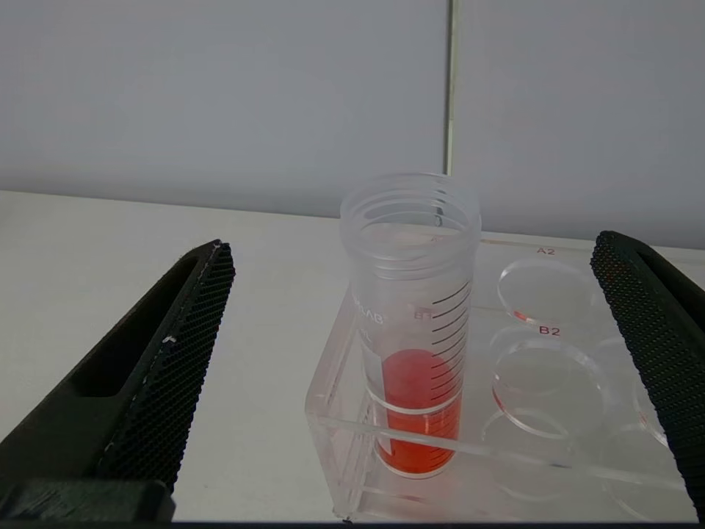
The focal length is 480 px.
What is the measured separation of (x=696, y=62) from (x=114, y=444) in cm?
26.9

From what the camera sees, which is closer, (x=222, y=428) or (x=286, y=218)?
(x=222, y=428)

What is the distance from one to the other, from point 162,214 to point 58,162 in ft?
0.331

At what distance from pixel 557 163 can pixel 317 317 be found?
6.19 inches

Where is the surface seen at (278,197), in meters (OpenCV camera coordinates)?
(-0.050, -0.046, 0.330)

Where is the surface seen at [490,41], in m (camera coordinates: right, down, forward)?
(0.067, -0.109, 0.230)

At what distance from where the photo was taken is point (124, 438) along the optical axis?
0.071 metres

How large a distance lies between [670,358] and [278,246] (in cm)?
23.3

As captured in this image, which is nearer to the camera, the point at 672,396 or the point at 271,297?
the point at 672,396

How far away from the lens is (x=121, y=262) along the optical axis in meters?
0.295

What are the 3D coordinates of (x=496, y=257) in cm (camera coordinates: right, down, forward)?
(7.5, -0.4, 24.6)

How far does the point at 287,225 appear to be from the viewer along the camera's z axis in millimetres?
307

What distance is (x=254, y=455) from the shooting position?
0.191 meters

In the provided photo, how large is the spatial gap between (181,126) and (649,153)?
276mm

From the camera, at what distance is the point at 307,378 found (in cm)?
21.6

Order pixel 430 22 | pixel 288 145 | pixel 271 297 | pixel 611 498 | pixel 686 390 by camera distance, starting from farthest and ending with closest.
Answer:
pixel 288 145 > pixel 271 297 > pixel 430 22 > pixel 611 498 > pixel 686 390

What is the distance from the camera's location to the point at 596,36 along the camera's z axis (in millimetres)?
217

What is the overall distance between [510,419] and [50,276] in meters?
0.271

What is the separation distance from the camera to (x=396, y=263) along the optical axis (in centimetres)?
9.3

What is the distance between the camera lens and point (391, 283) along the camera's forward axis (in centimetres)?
9.7

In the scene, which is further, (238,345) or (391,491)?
(238,345)

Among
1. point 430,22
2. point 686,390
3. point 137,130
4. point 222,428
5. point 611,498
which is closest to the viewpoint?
point 686,390

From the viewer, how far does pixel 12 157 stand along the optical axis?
37.0 cm
